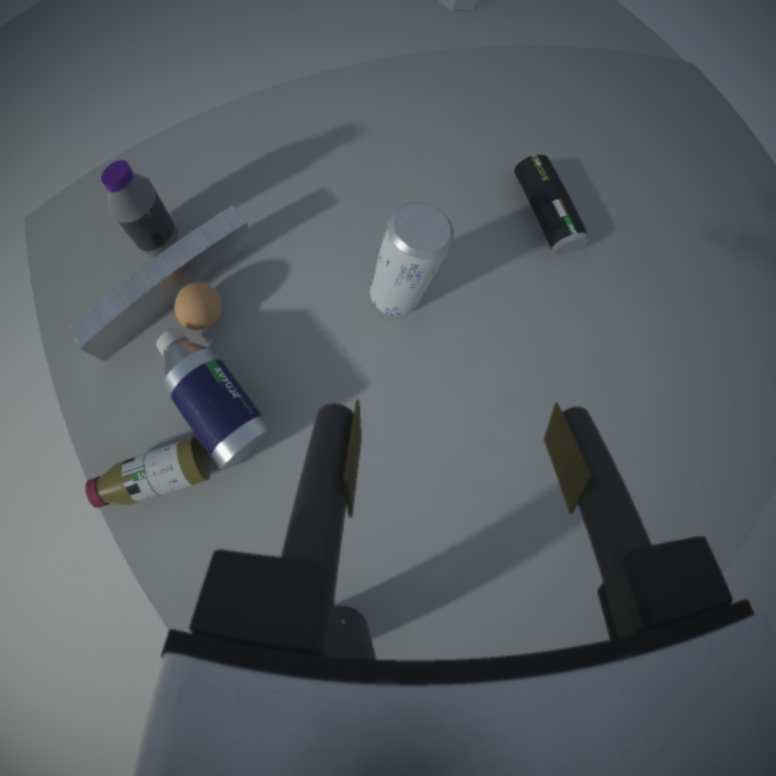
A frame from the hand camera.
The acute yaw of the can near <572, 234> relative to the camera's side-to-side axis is 74°.
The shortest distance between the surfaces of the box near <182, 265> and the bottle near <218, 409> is 1.8 inches.
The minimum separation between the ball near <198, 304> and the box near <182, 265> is 0.4 inches.
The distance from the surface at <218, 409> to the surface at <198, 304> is 4.2 inches.
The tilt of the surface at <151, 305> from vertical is 0°.
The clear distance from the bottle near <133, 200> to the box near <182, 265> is 1.4 inches.
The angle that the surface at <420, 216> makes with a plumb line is 90°.
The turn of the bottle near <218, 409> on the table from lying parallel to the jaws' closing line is 49°.
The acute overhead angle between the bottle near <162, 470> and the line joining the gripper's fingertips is 21°.
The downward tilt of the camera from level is 77°.
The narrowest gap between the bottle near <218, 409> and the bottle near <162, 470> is 0.2 inches.
